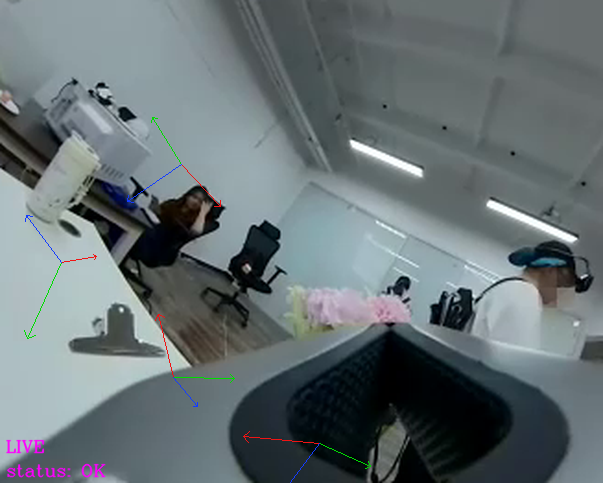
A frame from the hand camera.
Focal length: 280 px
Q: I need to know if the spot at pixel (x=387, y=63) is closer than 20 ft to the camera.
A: Yes
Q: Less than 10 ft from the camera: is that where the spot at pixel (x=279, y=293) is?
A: No
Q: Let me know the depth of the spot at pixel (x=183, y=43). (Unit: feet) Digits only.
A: 8.8
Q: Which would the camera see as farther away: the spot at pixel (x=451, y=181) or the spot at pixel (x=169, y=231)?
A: spot at pixel (x=451, y=181)
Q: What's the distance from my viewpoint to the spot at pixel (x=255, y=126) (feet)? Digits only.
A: 13.3
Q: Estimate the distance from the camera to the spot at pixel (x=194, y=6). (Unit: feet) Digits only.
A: 8.1
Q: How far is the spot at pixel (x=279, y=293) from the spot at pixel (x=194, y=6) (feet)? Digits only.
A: 13.6
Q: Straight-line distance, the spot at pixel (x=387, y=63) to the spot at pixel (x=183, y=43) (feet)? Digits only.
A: 8.4
